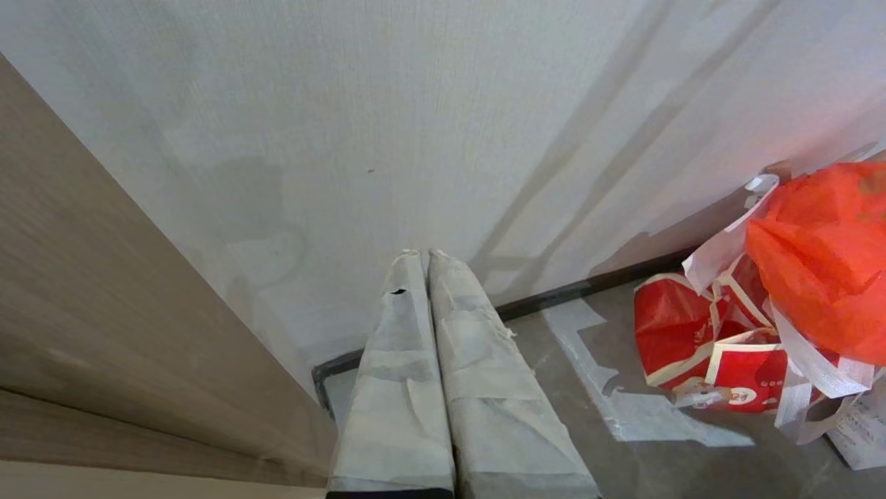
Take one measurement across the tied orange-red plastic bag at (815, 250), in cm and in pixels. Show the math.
Physical span: about 17.1 cm
Edges: (815, 172), (815, 344)
Apparent span = 344 - 172 = 172 px
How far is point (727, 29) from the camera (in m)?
0.31
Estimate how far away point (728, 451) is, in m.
0.68
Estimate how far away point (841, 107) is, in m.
0.47
